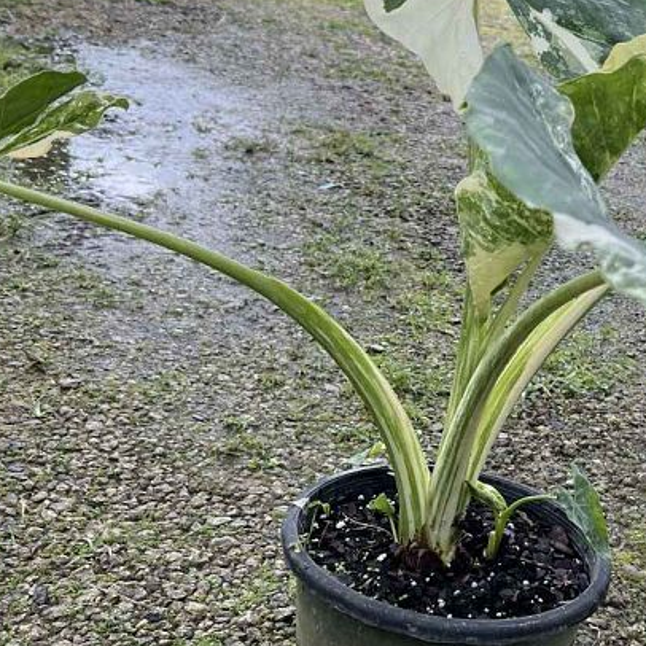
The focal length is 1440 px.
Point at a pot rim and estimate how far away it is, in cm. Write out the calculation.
Position in the image: (438, 621)
Edges: (285, 551), (600, 602)
Size in pixels = sqrt((600 - 285)**2 + (602 - 551)**2) = 319 px
True size ~ 24.8 cm
Distance from the camera = focal length * true size / size in pixels = 1440 * 24.8 / 319 = 111.9 cm
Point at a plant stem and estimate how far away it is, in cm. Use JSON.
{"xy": [298, 312], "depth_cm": 113.9}
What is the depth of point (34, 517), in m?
1.602
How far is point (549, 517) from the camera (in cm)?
132.9
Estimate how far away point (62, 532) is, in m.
1.582
